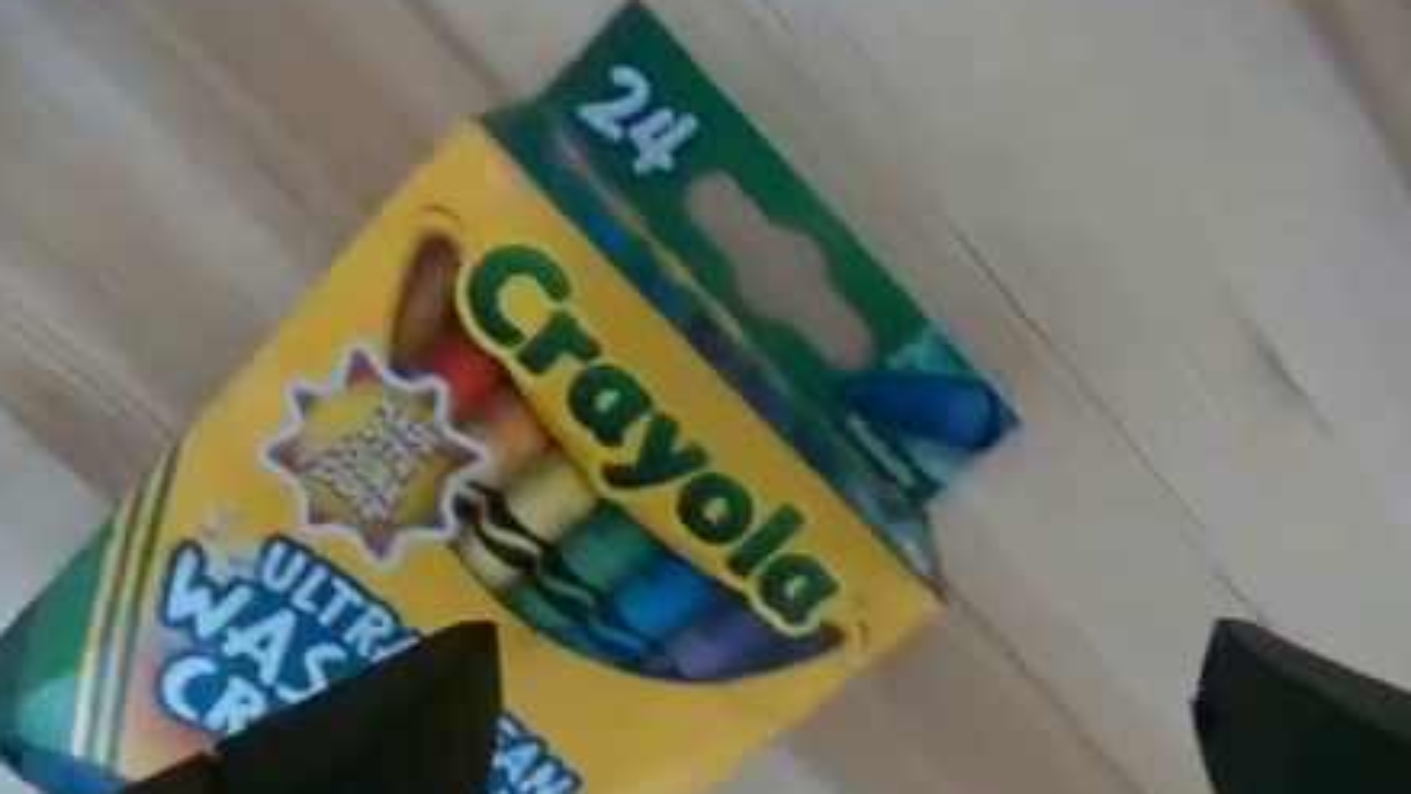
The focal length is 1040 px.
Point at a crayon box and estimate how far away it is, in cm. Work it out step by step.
Location: (567, 438)
Edges: (273, 342), (714, 783)
Span in the image = √((714 − 273)² + (783 − 342)²) = 624 px
Actual span ≈ 7.0 cm
Depth = focal length × actual span / span in the image = 1040 × 7.0 / 624 = 11.7 cm
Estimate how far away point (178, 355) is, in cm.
14.0
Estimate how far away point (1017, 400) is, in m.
0.14
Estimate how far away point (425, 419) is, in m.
0.11
